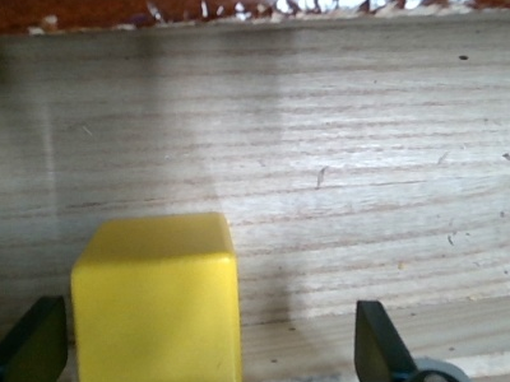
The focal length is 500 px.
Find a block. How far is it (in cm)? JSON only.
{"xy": [156, 293], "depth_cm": 14.7}
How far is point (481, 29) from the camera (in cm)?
20.1
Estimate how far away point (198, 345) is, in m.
0.15
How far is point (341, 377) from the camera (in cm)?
17.2
